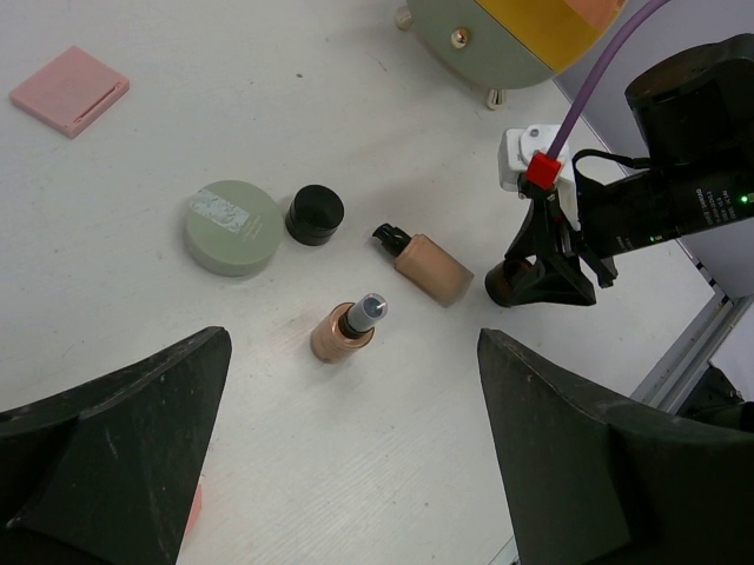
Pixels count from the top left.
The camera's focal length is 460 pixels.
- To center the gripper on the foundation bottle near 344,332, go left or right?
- Left, I think.
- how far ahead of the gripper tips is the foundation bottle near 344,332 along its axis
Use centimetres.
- Roughly 10.6 cm.
